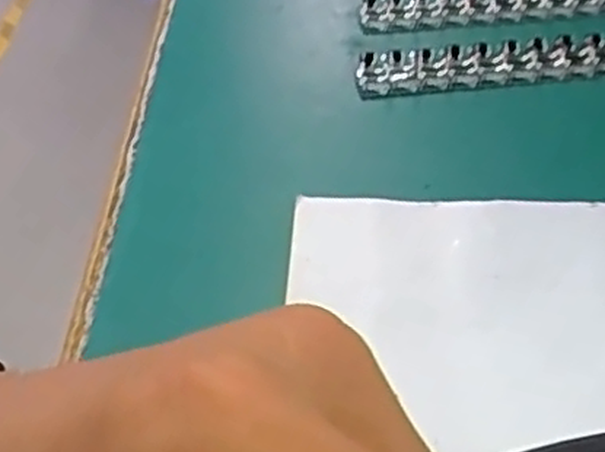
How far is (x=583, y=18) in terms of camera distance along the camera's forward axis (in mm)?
362

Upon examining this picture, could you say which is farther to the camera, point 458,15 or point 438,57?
point 458,15

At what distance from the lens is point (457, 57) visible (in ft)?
1.082

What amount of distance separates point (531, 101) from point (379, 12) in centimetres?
7.5

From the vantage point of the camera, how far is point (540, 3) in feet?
1.216

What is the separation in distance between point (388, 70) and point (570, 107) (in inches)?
2.91

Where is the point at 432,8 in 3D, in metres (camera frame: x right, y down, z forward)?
(0.054, -0.090, 0.366)

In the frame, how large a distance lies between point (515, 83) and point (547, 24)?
4.9 centimetres

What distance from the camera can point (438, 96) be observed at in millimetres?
326

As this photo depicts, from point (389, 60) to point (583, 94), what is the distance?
75mm

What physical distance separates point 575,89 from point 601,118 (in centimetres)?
2.5

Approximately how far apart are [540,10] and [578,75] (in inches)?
1.96

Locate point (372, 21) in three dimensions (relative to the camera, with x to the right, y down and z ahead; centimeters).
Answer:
(2.9, -8.5, 36.5)

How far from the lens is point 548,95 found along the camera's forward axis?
33.4 centimetres

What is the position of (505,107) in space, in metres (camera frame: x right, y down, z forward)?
(0.077, -0.045, 0.336)

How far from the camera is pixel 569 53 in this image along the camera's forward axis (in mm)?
339

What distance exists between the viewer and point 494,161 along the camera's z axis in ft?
1.228

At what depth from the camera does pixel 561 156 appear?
37.5 centimetres

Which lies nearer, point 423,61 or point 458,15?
point 423,61

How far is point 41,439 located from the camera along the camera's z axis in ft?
0.377
